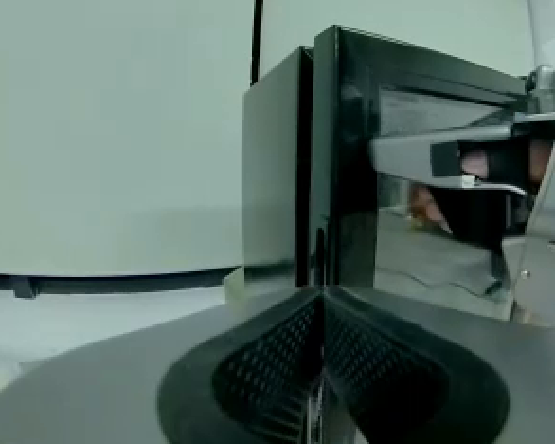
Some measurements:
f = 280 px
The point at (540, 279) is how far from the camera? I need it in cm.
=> roughly 12.5 cm
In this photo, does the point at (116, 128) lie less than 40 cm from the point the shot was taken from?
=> no
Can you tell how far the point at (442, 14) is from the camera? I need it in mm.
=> roughly 937 mm
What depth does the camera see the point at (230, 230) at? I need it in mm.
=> roughly 955 mm
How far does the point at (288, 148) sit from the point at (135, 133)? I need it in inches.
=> roughly 28.2 in
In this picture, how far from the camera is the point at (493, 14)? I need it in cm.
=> roughly 100.5 cm
